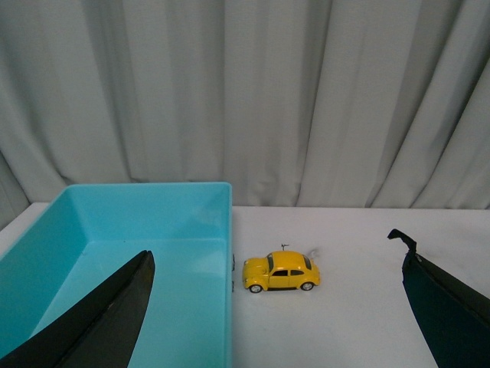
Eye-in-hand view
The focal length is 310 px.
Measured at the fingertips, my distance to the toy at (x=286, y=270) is 31 cm.
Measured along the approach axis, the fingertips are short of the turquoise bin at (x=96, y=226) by 31 cm.
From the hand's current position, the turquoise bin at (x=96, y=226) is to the left.
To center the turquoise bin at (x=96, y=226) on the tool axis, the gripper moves 24 cm left and 22 cm down.
